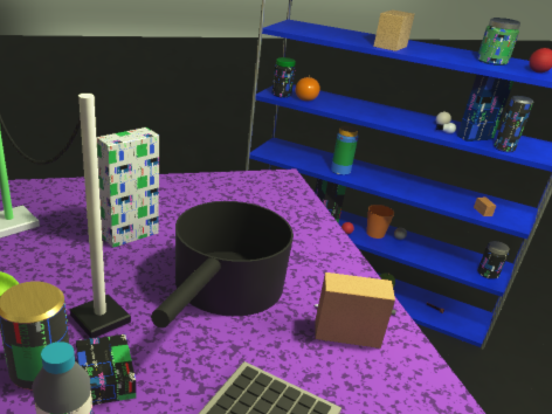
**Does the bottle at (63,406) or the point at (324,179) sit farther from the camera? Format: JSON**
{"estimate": "point at (324,179)"}

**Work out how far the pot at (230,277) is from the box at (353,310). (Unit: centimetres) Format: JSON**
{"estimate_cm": 16.5}

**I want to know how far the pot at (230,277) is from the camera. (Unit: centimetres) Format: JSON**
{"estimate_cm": 75.7}

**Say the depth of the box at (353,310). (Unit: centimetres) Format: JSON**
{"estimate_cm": 74.5}

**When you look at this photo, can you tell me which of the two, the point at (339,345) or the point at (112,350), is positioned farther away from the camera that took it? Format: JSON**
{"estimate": "point at (339,345)"}

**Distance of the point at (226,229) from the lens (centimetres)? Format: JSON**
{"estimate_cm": 91.1}

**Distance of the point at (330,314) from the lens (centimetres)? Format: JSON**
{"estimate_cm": 74.9}

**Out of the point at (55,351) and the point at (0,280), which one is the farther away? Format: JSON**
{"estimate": "point at (0,280)"}

